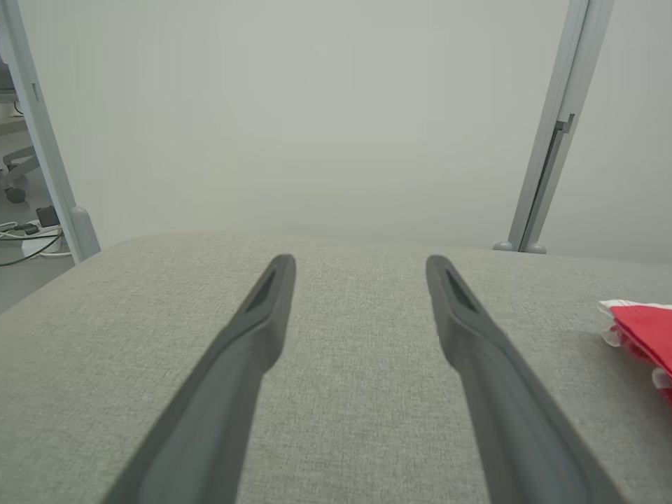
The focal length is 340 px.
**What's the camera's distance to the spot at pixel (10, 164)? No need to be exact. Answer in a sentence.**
The spot at pixel (10, 164) is at a depth of 190 cm.

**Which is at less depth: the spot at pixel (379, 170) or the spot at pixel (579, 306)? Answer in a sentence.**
Comparing how far the spot at pixel (379, 170) and the spot at pixel (579, 306) are from the camera, the nearer is the spot at pixel (579, 306).

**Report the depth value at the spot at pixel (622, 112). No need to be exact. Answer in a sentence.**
The image puts the spot at pixel (622, 112) at a depth of 54 cm.

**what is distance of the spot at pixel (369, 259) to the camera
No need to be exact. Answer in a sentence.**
The estimated depth of the spot at pixel (369, 259) from the camera is 39 cm.

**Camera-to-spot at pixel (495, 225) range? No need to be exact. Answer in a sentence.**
The range from the camera to the spot at pixel (495, 225) is 69 cm.

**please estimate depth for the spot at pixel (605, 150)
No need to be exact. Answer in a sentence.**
Relative to the camera, the spot at pixel (605, 150) sits at a depth of 58 cm.

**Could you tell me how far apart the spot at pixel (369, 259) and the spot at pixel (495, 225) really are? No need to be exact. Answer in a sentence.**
The spot at pixel (369, 259) and the spot at pixel (495, 225) are 43 cm apart.

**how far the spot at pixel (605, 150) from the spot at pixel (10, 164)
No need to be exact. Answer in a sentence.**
In the real scene, the spot at pixel (605, 150) and the spot at pixel (10, 164) are separated by 259 cm, point to point.

